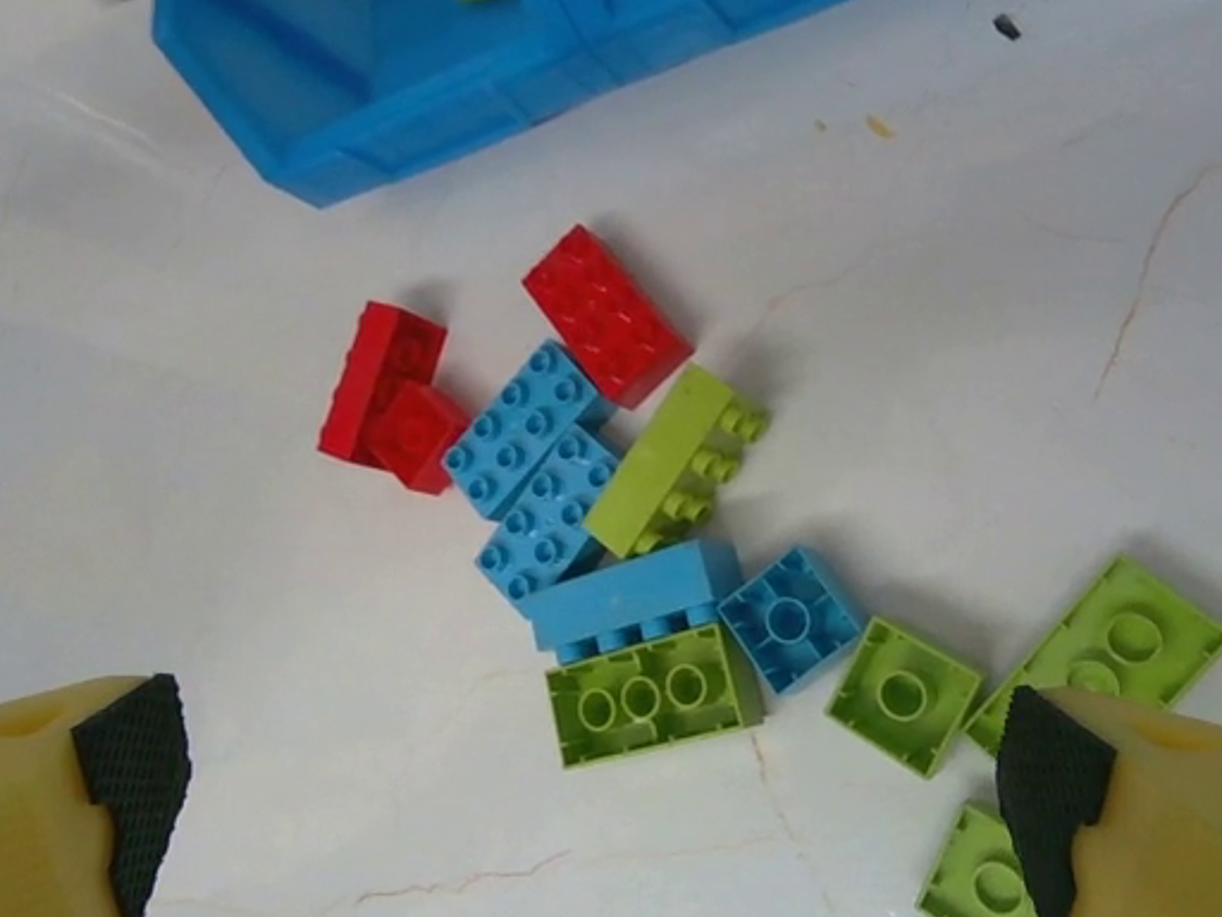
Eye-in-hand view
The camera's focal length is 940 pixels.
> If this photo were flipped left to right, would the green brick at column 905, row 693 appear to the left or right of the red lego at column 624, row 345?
Left.
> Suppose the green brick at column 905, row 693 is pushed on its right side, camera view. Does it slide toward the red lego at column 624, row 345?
Yes.
